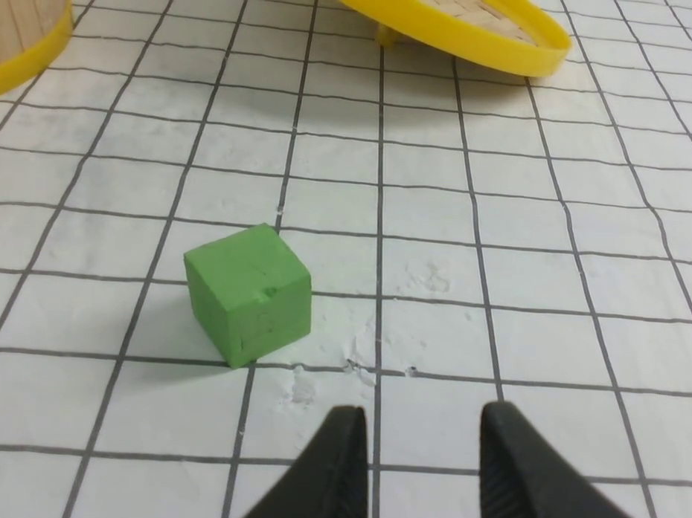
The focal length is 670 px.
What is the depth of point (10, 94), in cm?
36.7
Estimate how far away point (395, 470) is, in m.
0.231
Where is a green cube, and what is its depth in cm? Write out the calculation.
Pixel: (247, 273)
Endpoints: (225, 238), (277, 348)
Apparent size = sqrt((277 - 225)**2 + (348 - 238)**2) = 122 px
Physical size ~ 4.6 cm
Depth = focal length * physical size / apparent size = 670 * 4.6 / 122 = 25.3 cm
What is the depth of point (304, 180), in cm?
34.1
